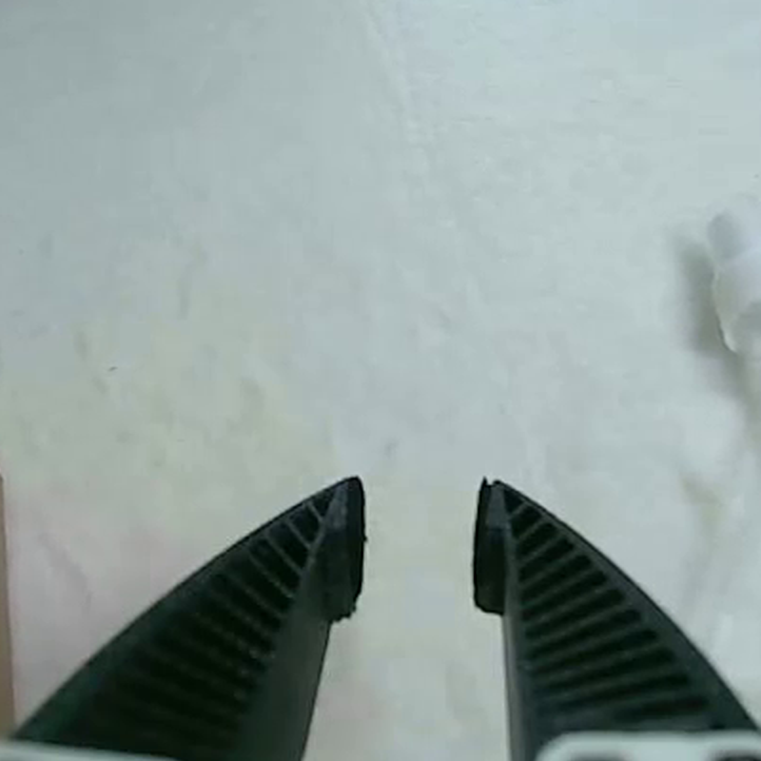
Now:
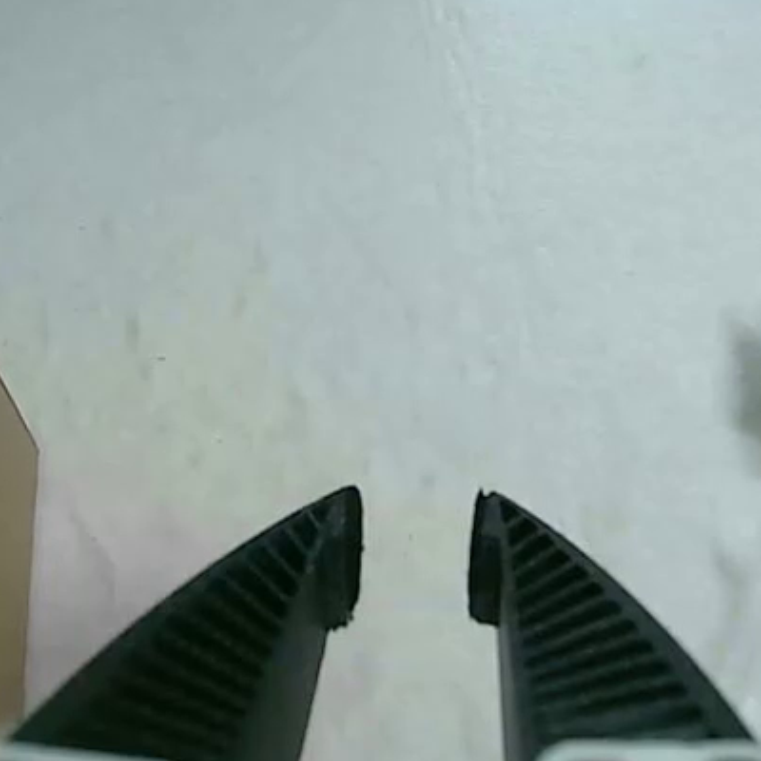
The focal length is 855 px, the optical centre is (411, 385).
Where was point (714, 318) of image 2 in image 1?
[660, 242]
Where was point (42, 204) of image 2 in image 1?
out of view
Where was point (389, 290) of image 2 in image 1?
[330, 265]
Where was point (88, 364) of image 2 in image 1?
[42, 384]
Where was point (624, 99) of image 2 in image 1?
[549, 34]
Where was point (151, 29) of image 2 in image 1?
[65, 40]
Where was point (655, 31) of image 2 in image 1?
out of view
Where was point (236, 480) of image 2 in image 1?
[200, 476]
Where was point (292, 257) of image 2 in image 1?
[230, 247]
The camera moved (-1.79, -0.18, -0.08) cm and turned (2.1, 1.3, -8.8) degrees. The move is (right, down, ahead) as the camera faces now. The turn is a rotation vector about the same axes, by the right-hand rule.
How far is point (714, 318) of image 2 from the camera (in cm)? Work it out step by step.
In image 1: (660, 242)
Lens distortion: small
Corrected for the turn = (660, 242) rotated by (-2.1, -1.3, 8.8) degrees = (654, 312)
Parallax in x = 654 - 714 = -60 px
Pixels from centre = 654 - 411 = 243 px
Depth = (focal length * move right - pixels from centre * move ahead) / parallax = (855 * (-1.79) - 243 * (-0.08)) / (-60) = (-1530.45 - (-19.44)) / (-60) = -1511.01 / (-60) = 25.2 cm
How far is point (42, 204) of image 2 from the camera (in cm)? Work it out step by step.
In image 1: out of view, so can't triangulate
Depth by eye: about 26.5 cm
